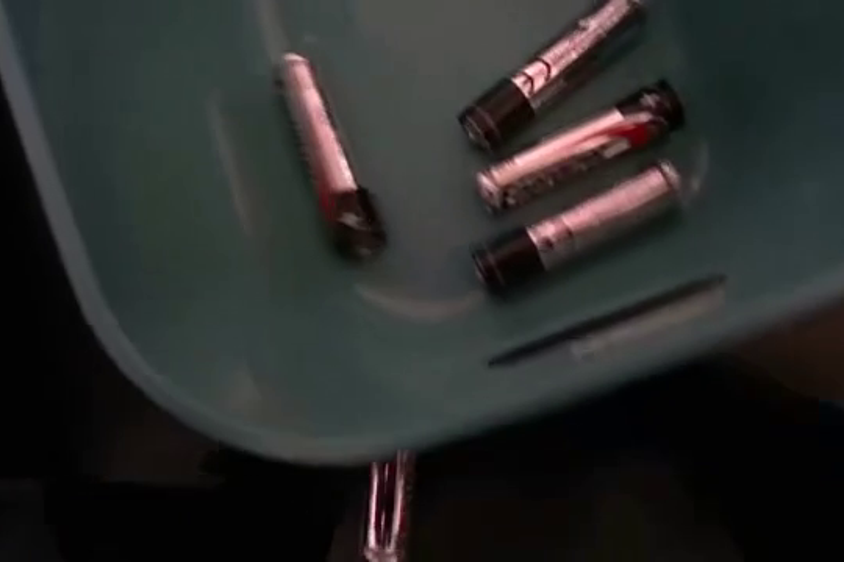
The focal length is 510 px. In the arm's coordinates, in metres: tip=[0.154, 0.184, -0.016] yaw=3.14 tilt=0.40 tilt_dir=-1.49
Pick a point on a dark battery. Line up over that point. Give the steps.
Dark battery: at (494, 117)
Spot straight below the gripper: (519, 373)
Error right in the image ≈ -0.005 m
Error up in the image ≈ 0.051 m
Image right, in the arm's axes = (cos(yaw), sin(yaw)) = (cos(3.14), sin(3.14)) = (-1.000, 0.002)
Image up, in the arm's axes = (-sin(yaw), cos(yaw)) = (-0.002, -1.000)
Move = error right × image right + error up × image up = -0.005 × (-1.000, 0.002) + 0.051 × (-0.002, -1.000) = (0.005, -0.051) m
Goal = tip + move = (0.154, 0.184) + (0.005, -0.051) = (0.159, 0.133) m
Distance to move = √(0.005² + (-0.051)²) = 0.051 m
Lined up before moving (within 0.02 m)? 0.051 ≥ 0.02, so no
